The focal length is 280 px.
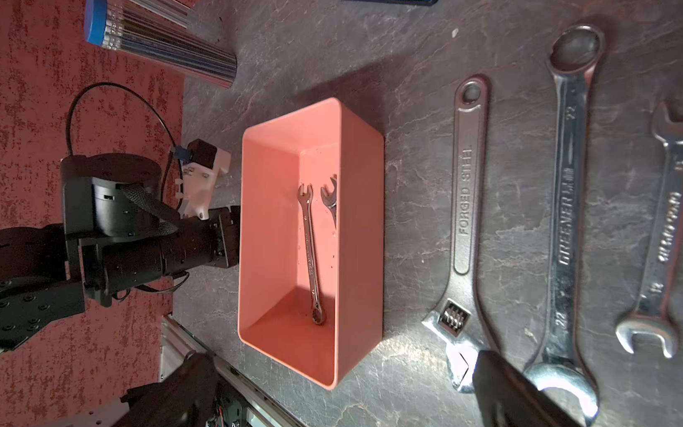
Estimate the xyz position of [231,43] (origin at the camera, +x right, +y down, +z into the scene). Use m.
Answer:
(-0.215, -0.306, 0.539)

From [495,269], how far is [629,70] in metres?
0.154

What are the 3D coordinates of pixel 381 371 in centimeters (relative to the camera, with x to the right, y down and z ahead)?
(4.3, 15.9, 30.4)

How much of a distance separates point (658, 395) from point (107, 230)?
1.372 feet

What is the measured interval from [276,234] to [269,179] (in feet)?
0.220

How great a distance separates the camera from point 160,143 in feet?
2.336

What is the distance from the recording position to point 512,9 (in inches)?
9.10

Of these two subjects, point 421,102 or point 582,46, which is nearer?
point 582,46

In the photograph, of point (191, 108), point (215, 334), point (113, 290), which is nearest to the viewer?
point (113, 290)

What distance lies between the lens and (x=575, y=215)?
0.658 feet

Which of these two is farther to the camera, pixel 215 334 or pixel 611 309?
pixel 215 334

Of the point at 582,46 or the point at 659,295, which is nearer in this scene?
the point at 659,295

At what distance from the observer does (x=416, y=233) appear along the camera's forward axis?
281 millimetres

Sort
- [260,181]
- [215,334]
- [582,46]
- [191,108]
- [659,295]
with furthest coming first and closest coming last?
[191,108]
[215,334]
[260,181]
[582,46]
[659,295]

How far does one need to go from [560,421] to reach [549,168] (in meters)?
0.196

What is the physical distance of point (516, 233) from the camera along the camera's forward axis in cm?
22.6

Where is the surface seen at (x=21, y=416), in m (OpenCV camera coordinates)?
(-0.640, 0.378, 0.555)

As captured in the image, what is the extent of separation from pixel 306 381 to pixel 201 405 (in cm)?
32.3

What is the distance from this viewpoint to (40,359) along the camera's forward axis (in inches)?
22.43

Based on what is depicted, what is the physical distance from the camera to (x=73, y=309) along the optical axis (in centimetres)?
24.5

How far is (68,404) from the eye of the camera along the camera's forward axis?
60.7 centimetres

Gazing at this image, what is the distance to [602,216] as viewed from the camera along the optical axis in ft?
0.636

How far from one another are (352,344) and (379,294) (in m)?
0.064
